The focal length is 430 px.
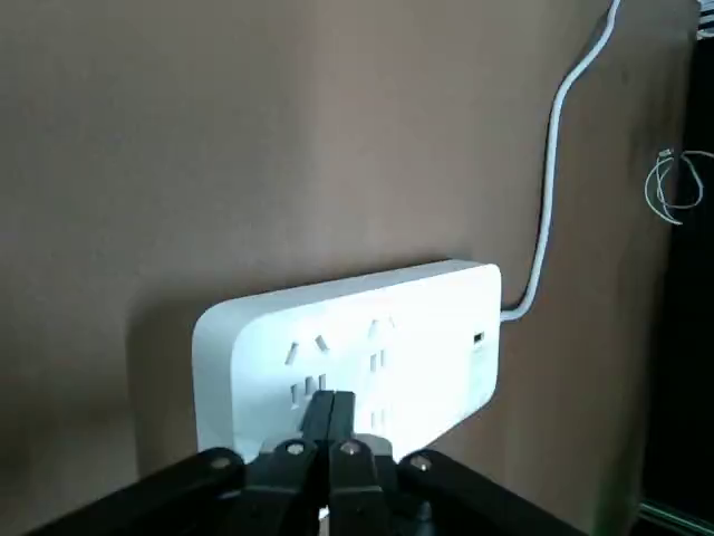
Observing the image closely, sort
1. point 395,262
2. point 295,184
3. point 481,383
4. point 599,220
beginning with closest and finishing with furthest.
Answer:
point 295,184, point 395,262, point 481,383, point 599,220

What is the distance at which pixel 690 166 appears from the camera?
0.930 m

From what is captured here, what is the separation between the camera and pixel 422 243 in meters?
0.246

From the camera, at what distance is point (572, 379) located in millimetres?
502

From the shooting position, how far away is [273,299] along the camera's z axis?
0.158 m

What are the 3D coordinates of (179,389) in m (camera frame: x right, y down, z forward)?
(-0.062, 0.039, 0.148)

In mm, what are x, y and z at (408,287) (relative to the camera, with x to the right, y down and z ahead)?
(22, 6, 193)

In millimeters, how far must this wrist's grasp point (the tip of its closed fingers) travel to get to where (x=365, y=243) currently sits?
86

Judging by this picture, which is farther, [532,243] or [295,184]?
[532,243]

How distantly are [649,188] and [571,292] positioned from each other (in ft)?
1.371

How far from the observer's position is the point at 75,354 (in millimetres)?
123

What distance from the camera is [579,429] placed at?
551 millimetres

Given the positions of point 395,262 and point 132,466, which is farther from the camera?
point 395,262

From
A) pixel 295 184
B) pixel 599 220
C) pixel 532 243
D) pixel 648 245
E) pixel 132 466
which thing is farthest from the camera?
pixel 648 245

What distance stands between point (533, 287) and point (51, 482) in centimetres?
34.1

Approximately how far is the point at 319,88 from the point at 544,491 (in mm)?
478

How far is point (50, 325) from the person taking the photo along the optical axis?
0.387 ft

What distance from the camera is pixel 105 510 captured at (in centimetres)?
8.6

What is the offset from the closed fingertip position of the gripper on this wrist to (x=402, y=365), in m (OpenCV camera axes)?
(0.027, -0.010, 0.037)

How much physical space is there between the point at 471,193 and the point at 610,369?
1.695ft

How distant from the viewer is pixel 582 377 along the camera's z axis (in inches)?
21.06

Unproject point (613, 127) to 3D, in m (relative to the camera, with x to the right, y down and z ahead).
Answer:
(0.312, -0.180, 0.527)

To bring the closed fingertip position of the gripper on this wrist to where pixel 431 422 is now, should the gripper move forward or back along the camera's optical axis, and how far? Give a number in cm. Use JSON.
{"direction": "forward", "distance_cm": 5.9}

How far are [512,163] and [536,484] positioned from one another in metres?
0.328

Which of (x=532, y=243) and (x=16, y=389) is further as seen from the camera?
(x=532, y=243)

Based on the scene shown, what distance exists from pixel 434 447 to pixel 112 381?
20.8 cm

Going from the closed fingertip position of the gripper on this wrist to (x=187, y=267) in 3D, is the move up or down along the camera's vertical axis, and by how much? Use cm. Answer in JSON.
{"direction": "up", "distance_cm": 5.3}
